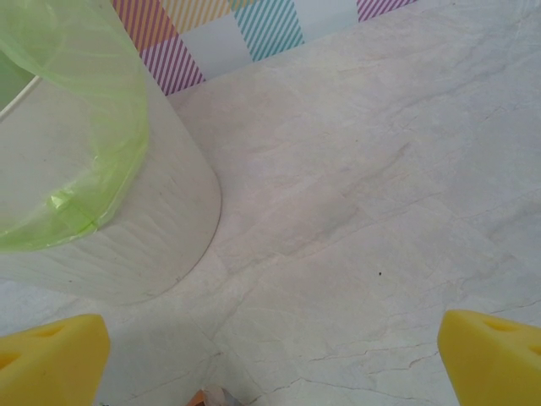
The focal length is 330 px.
Quick one: depth of the spot at x=331, y=237?

About 34.3 cm

Which has the larger distance to the camera, the spot at x=244, y=219 or the spot at x=52, y=52?

The spot at x=244, y=219

From this vantage point, how far off is the spot at x=88, y=222?

About 23.6 cm

need distance the spot at x=331, y=237 to the spot at x=310, y=167

About 9.4 cm

does the camera sit more than 20 cm from the spot at x=90, y=391
(yes/no)

No

depth from camera for the spot at x=310, y=167

About 39.4 cm

